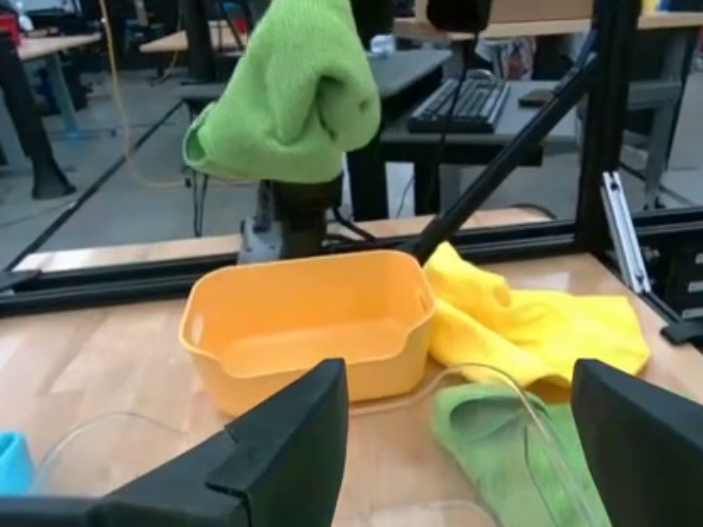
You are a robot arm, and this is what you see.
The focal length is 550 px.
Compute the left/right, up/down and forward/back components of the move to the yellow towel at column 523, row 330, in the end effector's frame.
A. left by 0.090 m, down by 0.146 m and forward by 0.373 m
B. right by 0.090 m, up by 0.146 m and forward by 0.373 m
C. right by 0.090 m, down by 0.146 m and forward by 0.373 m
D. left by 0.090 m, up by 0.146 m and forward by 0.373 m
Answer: C. right by 0.090 m, down by 0.146 m and forward by 0.373 m
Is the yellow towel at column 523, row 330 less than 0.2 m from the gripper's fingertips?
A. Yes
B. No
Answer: B. No
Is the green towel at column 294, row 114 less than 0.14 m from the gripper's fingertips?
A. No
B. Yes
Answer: A. No
